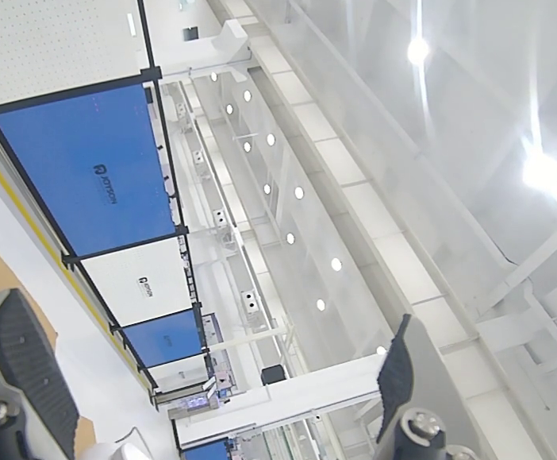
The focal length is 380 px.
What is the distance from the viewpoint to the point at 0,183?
7.389ft

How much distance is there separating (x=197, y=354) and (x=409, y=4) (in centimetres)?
539.4

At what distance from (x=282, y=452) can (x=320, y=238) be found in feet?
13.903

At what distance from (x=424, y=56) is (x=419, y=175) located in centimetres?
150.6

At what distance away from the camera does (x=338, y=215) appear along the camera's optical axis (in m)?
7.128

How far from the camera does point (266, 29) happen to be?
8.588 meters

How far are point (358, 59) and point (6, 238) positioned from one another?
5.941 meters

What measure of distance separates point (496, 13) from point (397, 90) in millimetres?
1639

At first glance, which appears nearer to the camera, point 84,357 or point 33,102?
point 33,102

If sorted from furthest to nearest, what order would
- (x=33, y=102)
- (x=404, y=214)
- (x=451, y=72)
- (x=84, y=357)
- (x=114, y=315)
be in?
(x=404, y=214) > (x=451, y=72) > (x=114, y=315) > (x=84, y=357) > (x=33, y=102)

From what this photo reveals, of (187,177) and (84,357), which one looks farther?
(187,177)

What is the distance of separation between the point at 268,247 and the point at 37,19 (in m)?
6.662

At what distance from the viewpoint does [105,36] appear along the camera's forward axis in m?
2.158

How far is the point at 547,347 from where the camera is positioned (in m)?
4.685

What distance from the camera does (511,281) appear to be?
4923mm

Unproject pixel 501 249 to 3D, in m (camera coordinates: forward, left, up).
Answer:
(5.048, -2.701, -0.264)

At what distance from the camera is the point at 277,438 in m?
6.983

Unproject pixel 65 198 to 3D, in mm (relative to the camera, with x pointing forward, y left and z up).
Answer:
(2724, 1595, 264)

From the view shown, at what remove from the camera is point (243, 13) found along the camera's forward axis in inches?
344.85

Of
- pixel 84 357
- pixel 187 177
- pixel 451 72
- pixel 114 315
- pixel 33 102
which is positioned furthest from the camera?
pixel 187 177

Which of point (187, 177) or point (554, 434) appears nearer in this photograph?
point (554, 434)

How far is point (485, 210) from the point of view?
5.174 m

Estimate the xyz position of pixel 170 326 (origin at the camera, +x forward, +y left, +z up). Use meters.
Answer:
(4.441, 1.310, -1.162)
